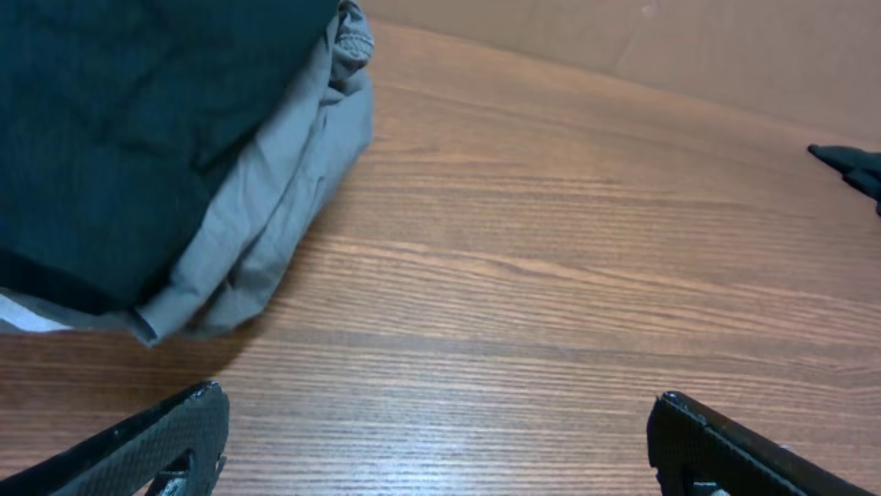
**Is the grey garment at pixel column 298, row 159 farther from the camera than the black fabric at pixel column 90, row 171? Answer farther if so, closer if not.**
farther

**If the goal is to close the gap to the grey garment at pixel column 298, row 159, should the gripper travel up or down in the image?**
up

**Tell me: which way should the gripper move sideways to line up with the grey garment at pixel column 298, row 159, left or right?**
left

